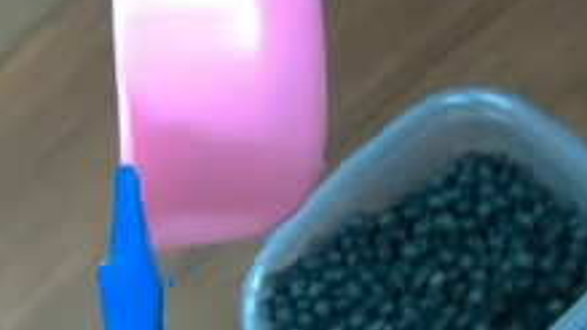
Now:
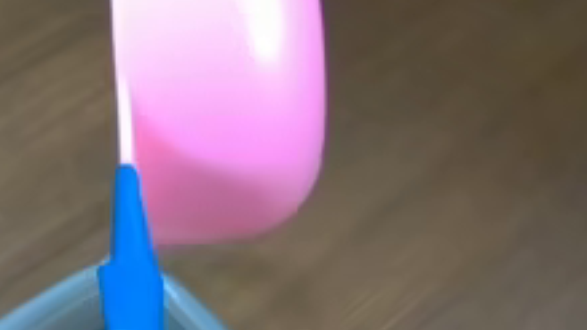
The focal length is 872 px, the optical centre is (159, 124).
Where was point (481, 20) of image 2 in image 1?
out of view
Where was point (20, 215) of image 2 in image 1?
[351, 69]
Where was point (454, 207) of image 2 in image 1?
out of view
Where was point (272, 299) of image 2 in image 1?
out of view
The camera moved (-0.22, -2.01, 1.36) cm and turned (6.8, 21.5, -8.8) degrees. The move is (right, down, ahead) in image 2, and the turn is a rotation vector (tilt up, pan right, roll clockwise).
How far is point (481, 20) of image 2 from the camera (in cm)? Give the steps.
In image 1: out of view, so can't triangulate
Estimated depth ≈ 53.2 cm
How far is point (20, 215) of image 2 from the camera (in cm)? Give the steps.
In image 1: (351, 69)
Lens distortion: small
Without the rotation = (351, 69) rotated by (-6.8, -21.5, 8.8) degrees = (19, 178)
Disparity in y = 178 - 215 = -37 px
Pixels from centre = 178 - 124 = 54 px
Depth = (focal length × move down - pixels from centre × move ahead) / disparity = (872 × (-2.01) - 54 × 1.36) / (-37) = (-1752.72 - 73.44) / (-37) = -1826.16 / (-37) = 49.4 cm
